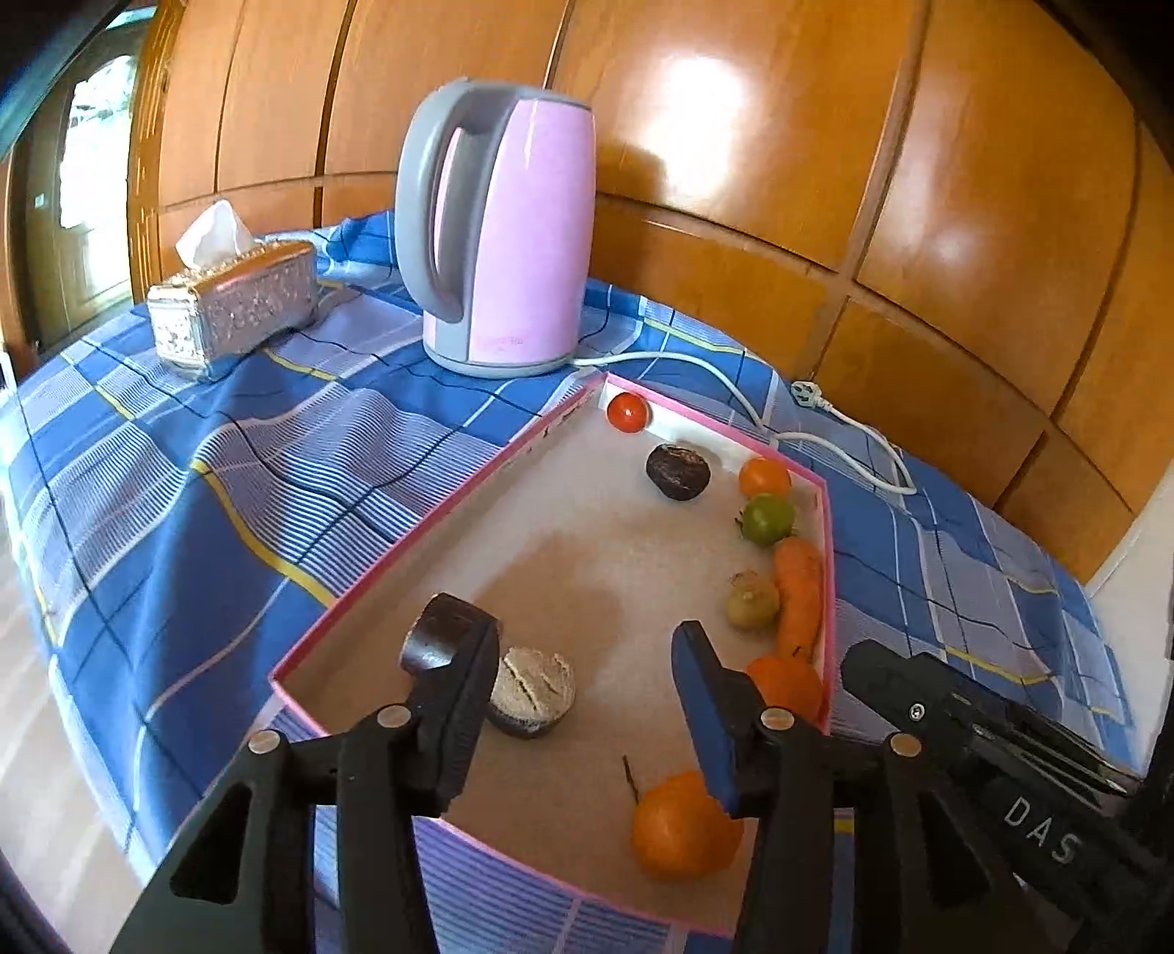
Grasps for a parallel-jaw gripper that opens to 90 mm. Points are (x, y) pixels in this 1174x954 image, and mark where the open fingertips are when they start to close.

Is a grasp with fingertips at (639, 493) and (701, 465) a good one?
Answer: Yes

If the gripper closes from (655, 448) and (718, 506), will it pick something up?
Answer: Yes

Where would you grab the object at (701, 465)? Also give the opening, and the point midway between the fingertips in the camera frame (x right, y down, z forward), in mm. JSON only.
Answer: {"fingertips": [[630, 459], [718, 499]], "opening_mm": 62, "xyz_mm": [59, -20, 287]}

